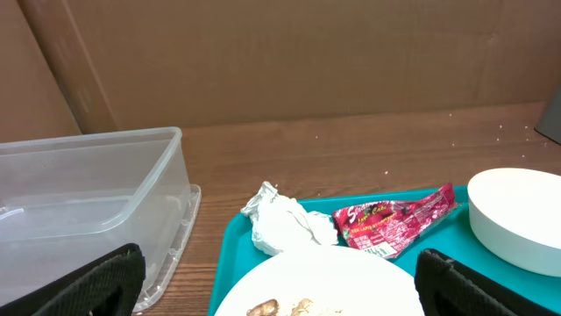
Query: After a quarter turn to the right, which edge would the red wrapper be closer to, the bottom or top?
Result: bottom
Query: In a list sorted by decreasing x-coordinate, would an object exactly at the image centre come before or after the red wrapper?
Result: after
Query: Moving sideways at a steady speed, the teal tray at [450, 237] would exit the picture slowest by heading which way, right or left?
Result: left
